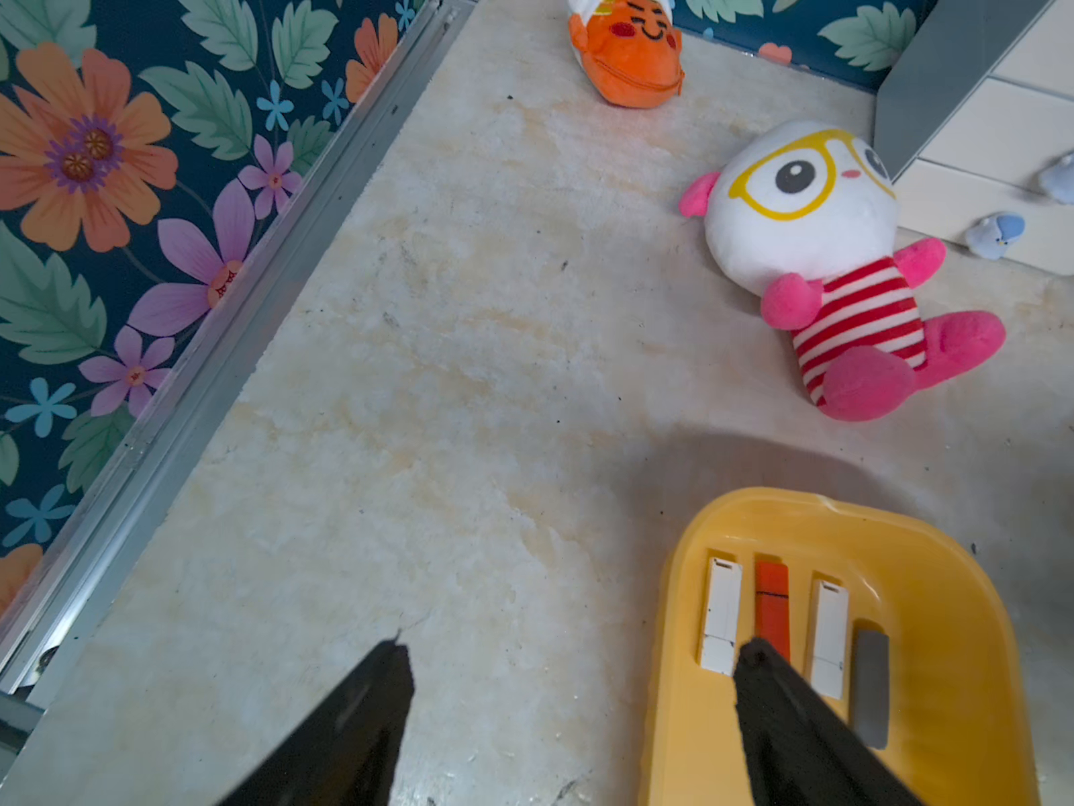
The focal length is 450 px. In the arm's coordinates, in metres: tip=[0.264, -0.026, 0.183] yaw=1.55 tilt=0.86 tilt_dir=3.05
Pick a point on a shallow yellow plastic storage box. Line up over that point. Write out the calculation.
Shallow yellow plastic storage box: pixel (957, 751)
Where the gripper would land: (558, 621)
Gap right in the picture ≈ 0.192 m
Gap up in the picture ≈ -0.053 m
Picture right, in the arm's axes = (cos(yaw), sin(yaw)) = (cos(1.55), sin(1.55)) = (0.021, 1.000)
Picture up, in the arm's axes = (-sin(yaw), cos(yaw)) = (-1.000, 0.021)
Move = gap right × picture right + gap up × picture up = 0.192 × (0.021, 1.000) + (-0.053) × (-1.000, 0.021) = (0.057, 0.191) m
Goal = tip + move = (0.264, -0.026) + (0.057, 0.191) = (0.321, 0.165) m
Distance to move = √(0.057² + 0.191²) = 0.199 m
Lined up already (within 0.02 m)? 0.199 ≥ 0.02, so no
